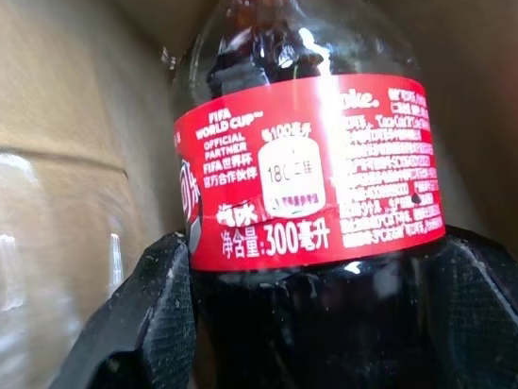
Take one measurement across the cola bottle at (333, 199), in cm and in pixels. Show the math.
True size ~ 5.5 cm
Edge pixels: (186, 218), (437, 186)
Size in pixels = sqrt((437 - 186)**2 + (218 - 186)**2) = 253 px
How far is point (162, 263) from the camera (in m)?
0.078
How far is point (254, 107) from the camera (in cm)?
7.2
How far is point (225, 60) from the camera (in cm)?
7.9
